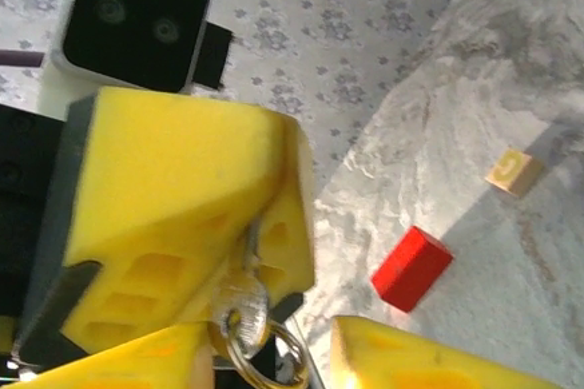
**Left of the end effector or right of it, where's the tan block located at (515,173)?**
right

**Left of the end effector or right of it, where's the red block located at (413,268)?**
right

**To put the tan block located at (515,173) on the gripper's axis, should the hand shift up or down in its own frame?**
down

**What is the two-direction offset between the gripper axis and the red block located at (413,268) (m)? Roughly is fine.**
right 0.11 meters, down 0.18 meters

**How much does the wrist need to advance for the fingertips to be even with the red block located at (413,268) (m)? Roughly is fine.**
~0.25 meters

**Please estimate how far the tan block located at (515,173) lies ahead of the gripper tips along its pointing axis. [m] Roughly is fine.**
~0.26 meters

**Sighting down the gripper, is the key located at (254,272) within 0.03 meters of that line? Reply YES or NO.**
YES

